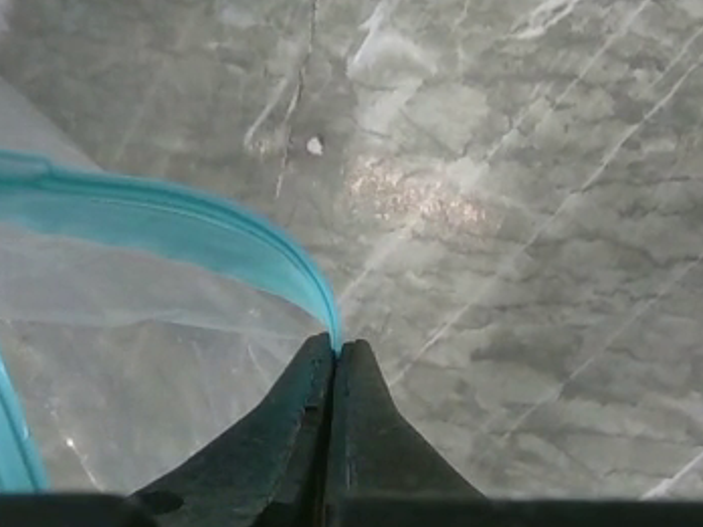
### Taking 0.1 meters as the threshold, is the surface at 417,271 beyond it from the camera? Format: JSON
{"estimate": true}

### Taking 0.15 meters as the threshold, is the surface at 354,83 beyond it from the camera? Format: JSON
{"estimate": true}

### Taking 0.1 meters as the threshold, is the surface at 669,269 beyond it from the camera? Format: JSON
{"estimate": true}

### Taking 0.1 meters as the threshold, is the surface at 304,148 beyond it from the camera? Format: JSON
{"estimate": true}

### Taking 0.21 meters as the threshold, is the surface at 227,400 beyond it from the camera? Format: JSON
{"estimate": true}

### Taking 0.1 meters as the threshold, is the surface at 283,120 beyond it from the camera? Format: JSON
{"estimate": true}

